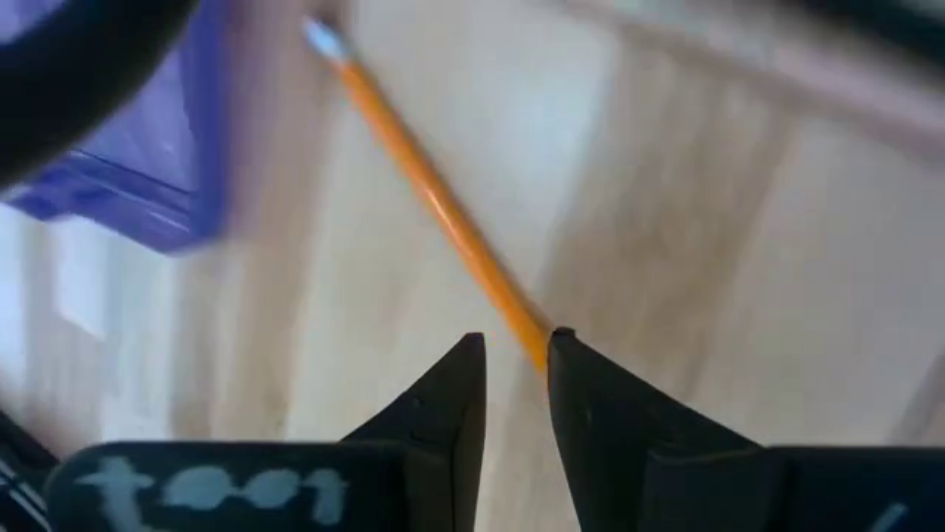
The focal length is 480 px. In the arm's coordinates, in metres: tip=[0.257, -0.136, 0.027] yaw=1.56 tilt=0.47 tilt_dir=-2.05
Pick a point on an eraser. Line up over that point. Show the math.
Eraser: at (526, 328)
Spot straight below the gripper: (561, 317)
Offset right in the image ≈ -0.011 m
Offset up in the image ≈ -0.005 m
Image right, in the arm's axes = (cos(yaw), sin(yaw)) = (cos(1.56), sin(1.56)) = (0.011, 1.000)
Image up, in the arm's axes = (-sin(yaw), cos(yaw)) = (-1.000, 0.011)
Move = offset right * image right + offset up * image up = -0.011 * (0.011, 1.000) + (-0.005) * (-1.000, 0.011) = (0.005, -0.011) m
Target = tip + move = (0.257, -0.136) + (0.005, -0.011) = (0.262, -0.147) m
Length of the move = sqrt(0.005^2 + (-0.011)^2) = 0.012 m
Already lined up (within 0.02 m)? 0.012 < 0.02, so yes
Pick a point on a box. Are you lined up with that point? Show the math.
Box: at (133, 163)
Spot straight below the gripper: (561, 317)
Offset right in the image ≈ -0.202 m
Offset up in the image ≈ 0.053 m
Image right, in the arm's axes = (cos(yaw), sin(yaw)) = (cos(1.56), sin(1.56)) = (0.011, 1.000)
Image up, in the arm's axes = (-sin(yaw), cos(yaw)) = (-1.000, 0.011)
Move = offset right * image right + offset up * image up = -0.202 * (0.011, 1.000) + 0.053 * (-1.000, 0.011) = (-0.055, -0.201) m
Target = tip + move = (0.257, -0.136) + (-0.055, -0.201) = (0.202, -0.337) m
Length of the move = sqrt((-0.055)^2 + (-0.201)^2) = 0.208 m
Lined up (within 0.02 m)? 0.208 >= 0.02, so no
